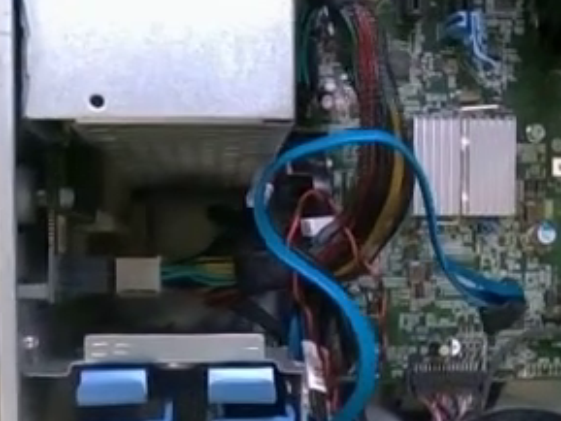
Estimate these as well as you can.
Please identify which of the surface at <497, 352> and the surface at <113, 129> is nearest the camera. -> surface at <113, 129>
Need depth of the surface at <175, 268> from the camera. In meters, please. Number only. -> 0.250
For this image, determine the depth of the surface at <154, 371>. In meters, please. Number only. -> 0.191
